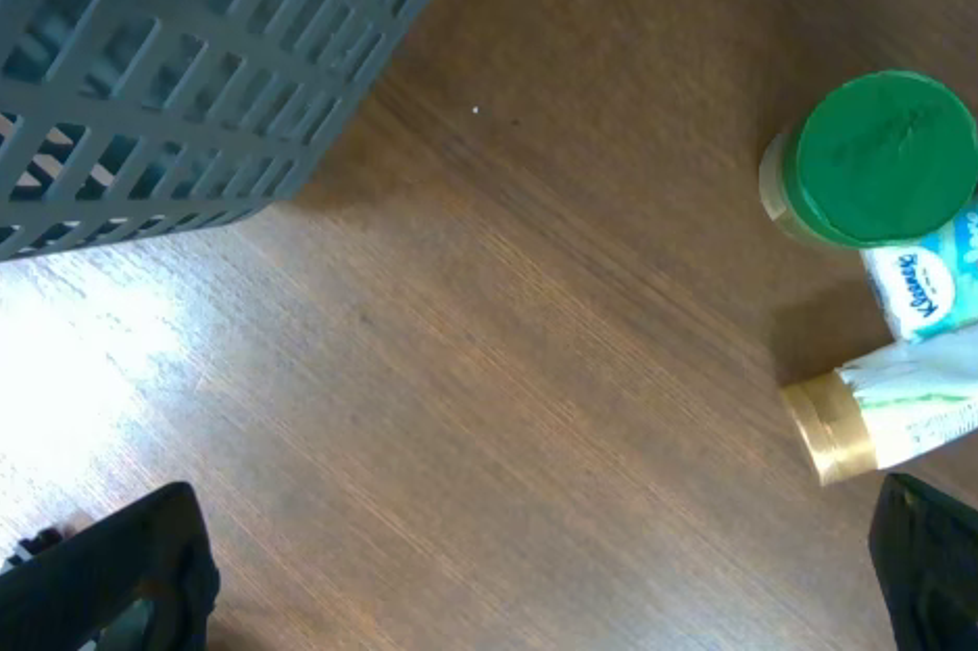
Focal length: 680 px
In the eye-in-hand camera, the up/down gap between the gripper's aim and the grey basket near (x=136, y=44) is forty-eight millimetres up.
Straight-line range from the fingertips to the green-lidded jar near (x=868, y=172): two hundred eleven millimetres.
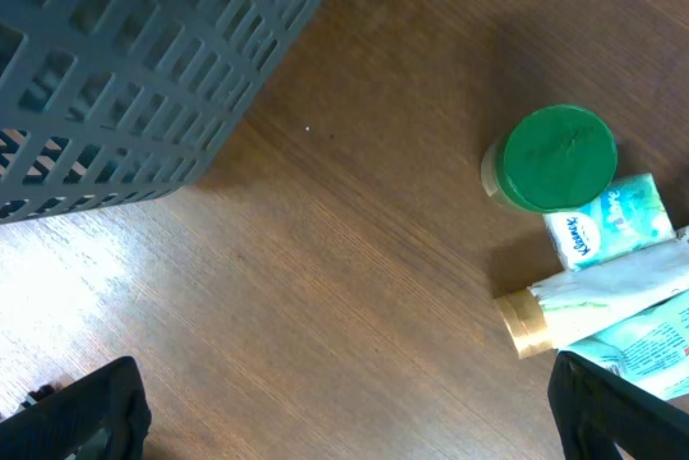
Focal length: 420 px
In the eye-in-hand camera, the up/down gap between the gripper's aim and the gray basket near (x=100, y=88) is forty-eight millimetres up.
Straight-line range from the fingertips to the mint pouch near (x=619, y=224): two hundred eighty-three millimetres.
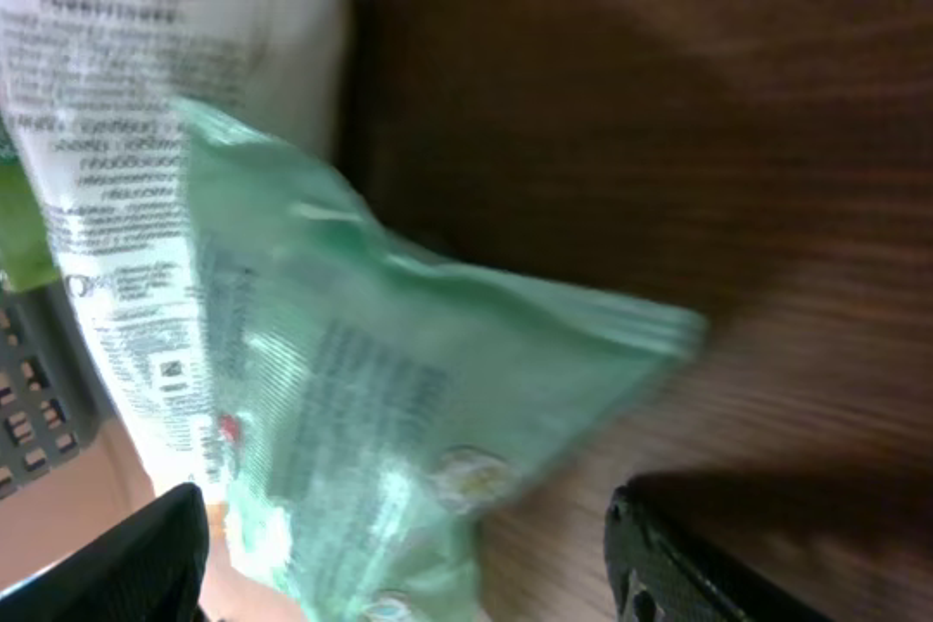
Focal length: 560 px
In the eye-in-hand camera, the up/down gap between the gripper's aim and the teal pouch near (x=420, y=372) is thirty-three millimetres up.
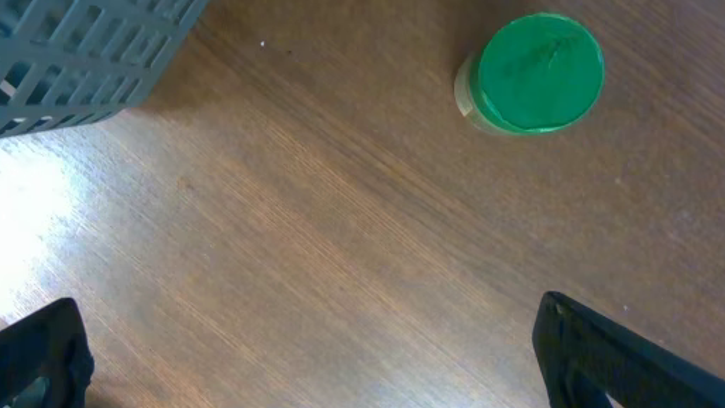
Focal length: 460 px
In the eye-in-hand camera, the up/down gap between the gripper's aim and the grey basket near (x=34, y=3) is forty-eight millimetres up.
